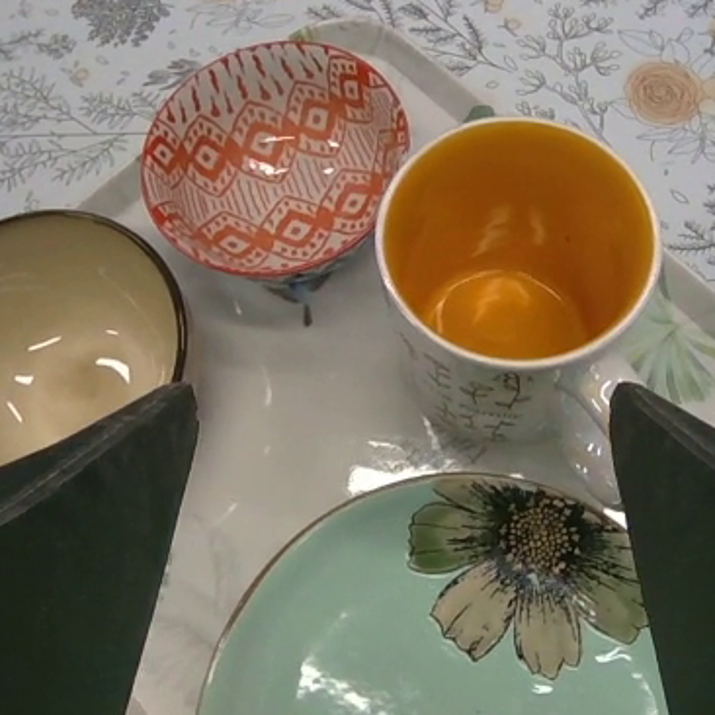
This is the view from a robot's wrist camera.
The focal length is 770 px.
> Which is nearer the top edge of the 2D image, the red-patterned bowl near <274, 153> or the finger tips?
The red-patterned bowl near <274, 153> is nearer the top of the 2D image than the finger tips.
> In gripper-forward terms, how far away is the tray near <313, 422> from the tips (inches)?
I'd say 3.9 inches.
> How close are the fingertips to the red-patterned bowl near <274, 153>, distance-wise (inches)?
About 10.1 inches from the red-patterned bowl near <274, 153>.
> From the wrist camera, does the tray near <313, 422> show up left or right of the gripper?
Should be left.
